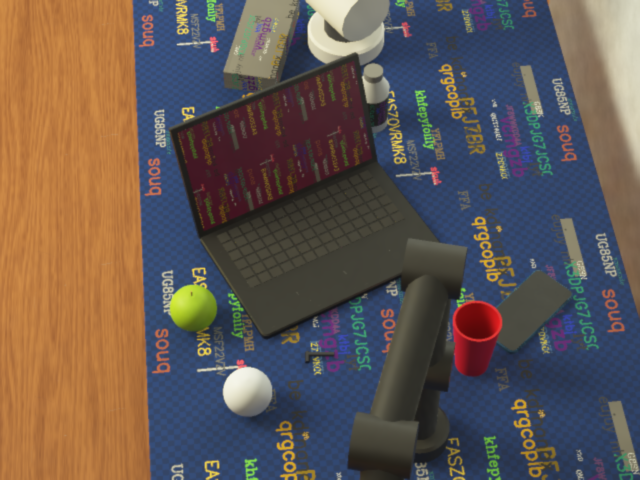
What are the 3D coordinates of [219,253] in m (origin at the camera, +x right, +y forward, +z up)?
(-0.149, 2.175, -0.020)

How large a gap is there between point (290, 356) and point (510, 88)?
0.630 metres

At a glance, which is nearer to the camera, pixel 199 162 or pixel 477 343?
pixel 477 343

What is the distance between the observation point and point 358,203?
87.84 inches

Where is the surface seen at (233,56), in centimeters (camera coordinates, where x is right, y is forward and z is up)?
(-14.1, 239.0, 30.0)

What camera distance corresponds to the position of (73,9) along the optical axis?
359.2cm

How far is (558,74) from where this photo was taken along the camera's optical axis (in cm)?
241.4

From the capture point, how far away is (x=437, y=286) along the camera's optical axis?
1.680 m

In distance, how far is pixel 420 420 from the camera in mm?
1912

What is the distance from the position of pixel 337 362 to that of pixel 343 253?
0.185 m

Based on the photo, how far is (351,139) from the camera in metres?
2.243

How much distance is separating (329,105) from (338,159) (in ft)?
0.310

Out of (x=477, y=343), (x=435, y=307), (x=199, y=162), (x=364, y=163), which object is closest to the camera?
(x=435, y=307)

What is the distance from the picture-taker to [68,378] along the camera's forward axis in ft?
9.634

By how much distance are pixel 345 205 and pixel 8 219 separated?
1198 millimetres

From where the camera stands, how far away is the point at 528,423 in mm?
2008

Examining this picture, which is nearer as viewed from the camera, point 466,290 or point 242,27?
point 466,290
